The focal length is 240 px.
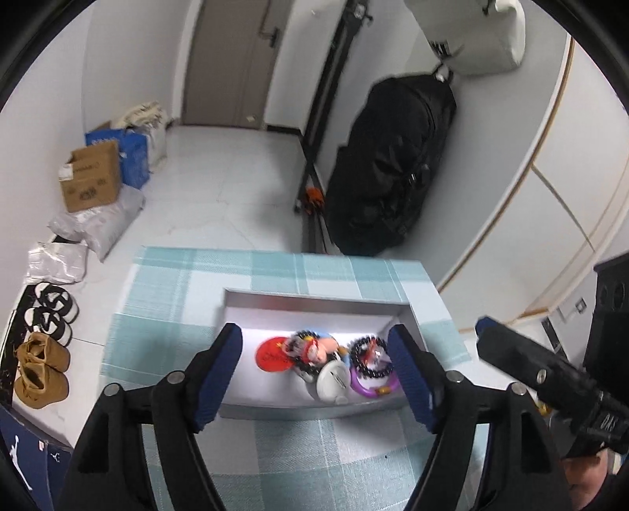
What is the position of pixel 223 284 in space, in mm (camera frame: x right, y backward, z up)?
(-106, -271, -19)

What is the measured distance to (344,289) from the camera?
316 mm

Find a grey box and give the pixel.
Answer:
(314, 295)

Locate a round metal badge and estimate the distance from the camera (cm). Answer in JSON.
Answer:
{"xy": [332, 379], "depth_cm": 20.4}

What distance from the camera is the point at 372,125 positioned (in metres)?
0.429

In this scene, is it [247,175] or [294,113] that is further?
[294,113]

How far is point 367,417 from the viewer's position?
7.83 inches

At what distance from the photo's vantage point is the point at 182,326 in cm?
21.8

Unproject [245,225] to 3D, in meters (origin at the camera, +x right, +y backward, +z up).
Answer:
(-0.301, -1.023, 0.186)

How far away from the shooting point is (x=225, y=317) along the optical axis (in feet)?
0.688

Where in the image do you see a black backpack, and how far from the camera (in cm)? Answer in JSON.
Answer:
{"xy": [388, 165], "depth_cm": 41.1}

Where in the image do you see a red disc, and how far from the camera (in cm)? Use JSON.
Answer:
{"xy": [271, 355], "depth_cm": 21.4}

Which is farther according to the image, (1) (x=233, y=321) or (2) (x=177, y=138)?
(2) (x=177, y=138)

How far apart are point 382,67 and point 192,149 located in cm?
141.2

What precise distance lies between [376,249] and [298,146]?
178.1cm

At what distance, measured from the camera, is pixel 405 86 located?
34.5cm

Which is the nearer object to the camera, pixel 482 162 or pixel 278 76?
pixel 482 162

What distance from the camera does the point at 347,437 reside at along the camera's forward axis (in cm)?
18.2

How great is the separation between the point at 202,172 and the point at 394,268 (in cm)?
132.2

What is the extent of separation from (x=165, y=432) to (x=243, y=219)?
1072 mm

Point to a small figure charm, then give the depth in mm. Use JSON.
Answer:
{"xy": [322, 347], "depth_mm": 218}

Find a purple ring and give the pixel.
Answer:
(357, 387)

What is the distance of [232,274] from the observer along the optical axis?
11.21 inches
